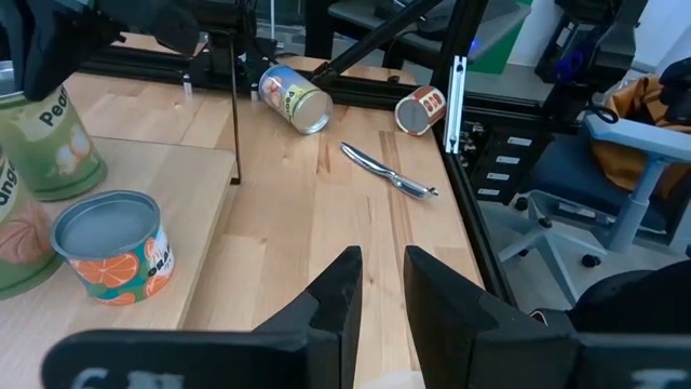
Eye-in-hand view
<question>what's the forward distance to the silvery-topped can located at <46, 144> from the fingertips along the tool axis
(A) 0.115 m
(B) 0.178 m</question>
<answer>(B) 0.178 m</answer>
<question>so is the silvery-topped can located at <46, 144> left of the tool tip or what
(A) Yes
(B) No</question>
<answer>(A) Yes</answer>
